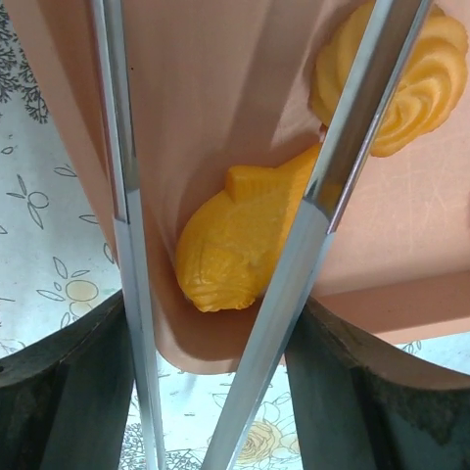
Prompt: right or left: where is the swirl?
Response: right

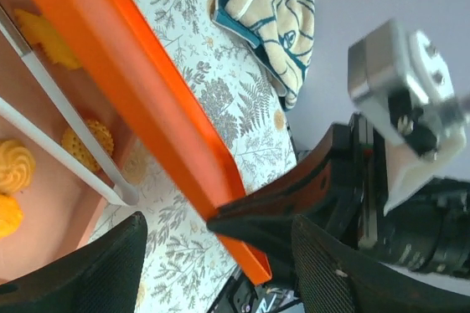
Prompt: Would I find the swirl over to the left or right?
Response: left

